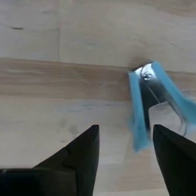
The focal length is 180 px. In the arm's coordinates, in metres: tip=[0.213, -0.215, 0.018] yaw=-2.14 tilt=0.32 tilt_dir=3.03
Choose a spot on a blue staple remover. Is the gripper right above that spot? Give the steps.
Blue staple remover: pixel (159, 103)
Spot straight below the gripper: (118, 107)
Gap right in the picture ≈ 0.024 m
Gap up in the picture ≈ 0.011 m
Picture right, in the arm's axes = (cos(yaw), sin(yaw)) = (cos(-2.14), sin(-2.14)) = (-0.539, -0.842)
Picture up, in the arm's axes = (-sin(yaw), cos(yaw)) = (0.842, -0.539)
Move = gap right · picture right + gap up · picture up = 0.024 · (-0.539, -0.842) + 0.011 · (0.842, -0.539) = (-0.004, -0.026) m
Goal = tip + move = (0.213, -0.215) + (-0.004, -0.026) = (0.209, -0.241) m
Distance to move = √((-0.004)² + (-0.026)²) = 0.026 m
Lined up (within 0.02 m)? 0.026 ≥ 0.02, so no
